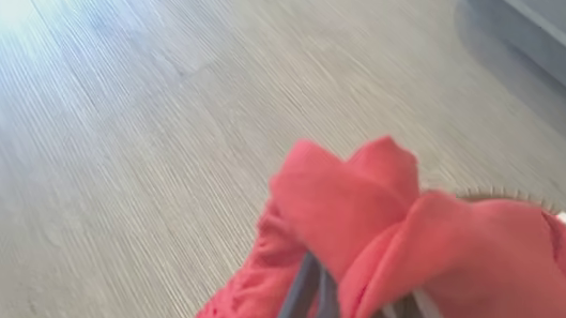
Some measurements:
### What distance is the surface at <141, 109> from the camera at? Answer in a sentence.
The camera depth at the surface at <141, 109> is 64.6cm.

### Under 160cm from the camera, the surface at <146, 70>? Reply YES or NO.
YES

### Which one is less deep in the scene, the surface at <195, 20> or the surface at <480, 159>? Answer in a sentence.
Between the surface at <195, 20> and the surface at <480, 159>, the one closer to the camera is the surface at <480, 159>.

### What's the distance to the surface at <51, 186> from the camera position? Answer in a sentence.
The camera sees the surface at <51, 186> at a depth of 61.3cm.

